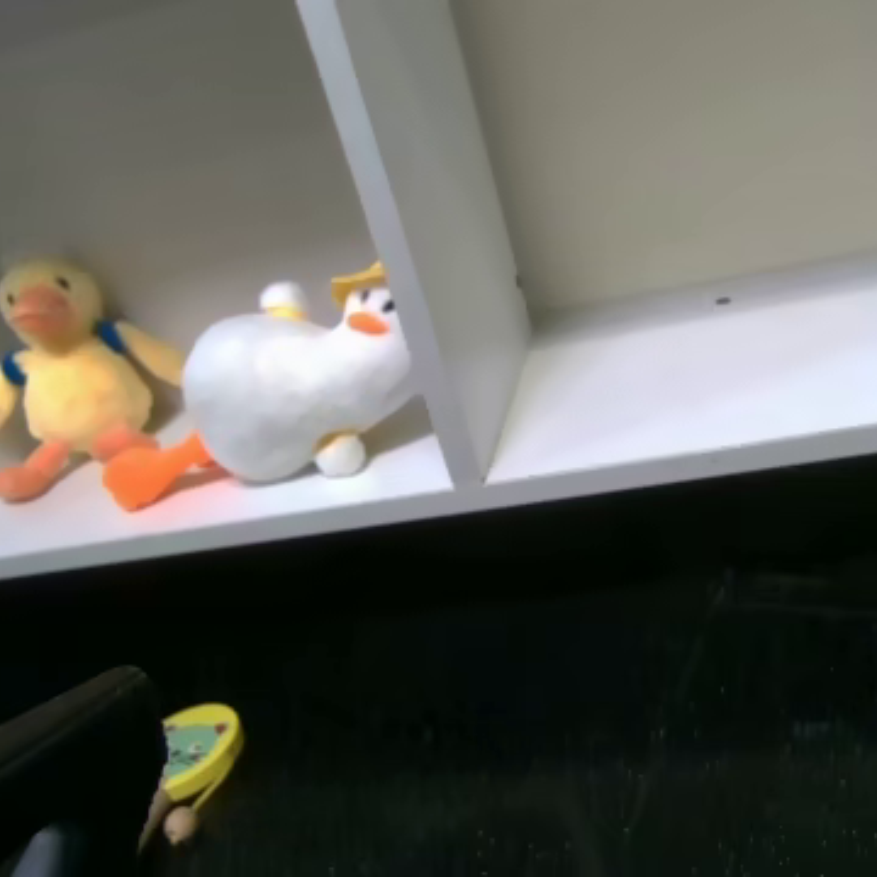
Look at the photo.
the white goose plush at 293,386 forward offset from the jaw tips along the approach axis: 9.3 inches.
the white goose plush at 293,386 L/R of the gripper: Left.
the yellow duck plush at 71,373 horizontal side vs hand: Left.
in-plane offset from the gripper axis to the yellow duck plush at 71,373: Left by 10.5 inches, down by 3.9 inches.
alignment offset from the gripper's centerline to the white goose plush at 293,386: Left by 4.4 inches, down by 2.6 inches.
